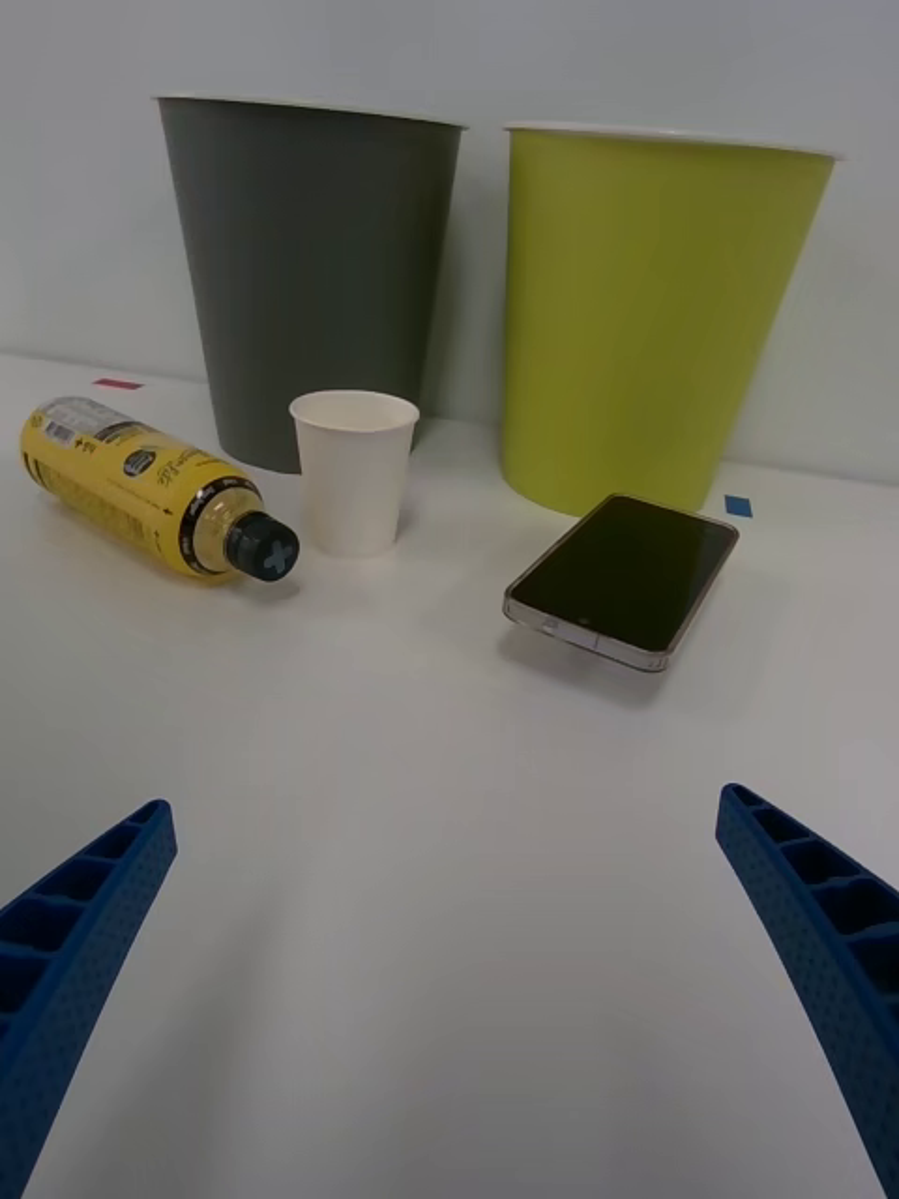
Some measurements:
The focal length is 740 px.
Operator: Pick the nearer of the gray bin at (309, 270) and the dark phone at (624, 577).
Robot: Closer: the dark phone
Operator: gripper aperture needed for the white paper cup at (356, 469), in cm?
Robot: Probably around 6.0 cm.
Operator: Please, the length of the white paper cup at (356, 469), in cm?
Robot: About 10.1 cm.
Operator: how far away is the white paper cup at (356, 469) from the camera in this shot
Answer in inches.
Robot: 15.7 in or so.
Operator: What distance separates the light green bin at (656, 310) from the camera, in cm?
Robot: Somewhere near 42.8 cm.
